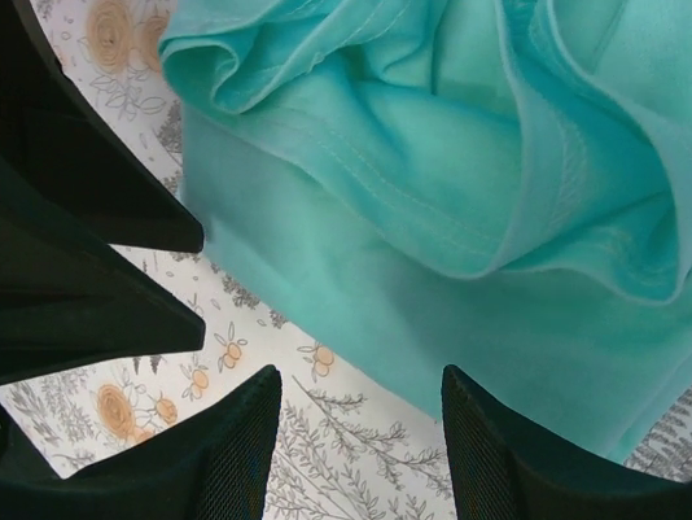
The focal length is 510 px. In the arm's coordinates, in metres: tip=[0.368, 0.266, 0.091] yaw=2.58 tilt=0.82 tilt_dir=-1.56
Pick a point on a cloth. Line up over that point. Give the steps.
Cloth: pixel (366, 118)
Going straight down, the gripper lands at: (422, 339)
Offset right in the image ≈ -0.018 m
Offset up in the image ≈ 0.077 m
Image right, in the arm's axes = (cos(yaw), sin(yaw)) = (cos(2.58), sin(2.58)) = (-0.846, 0.533)
Image up, in the arm's axes = (-sin(yaw), cos(yaw)) = (-0.533, -0.846)
Move = offset right × image right + offset up × image up = -0.018 × (-0.846, 0.533) + 0.077 × (-0.533, -0.846) = (-0.026, -0.075) m
New position = tip + move = (0.368, 0.266) + (-0.026, -0.075) = (0.342, 0.191) m
Length of the move = √((-0.026)² + (-0.075)²) = 0.079 m
Lined up already (within 0.02 m)? 0.079 ≥ 0.02, so no
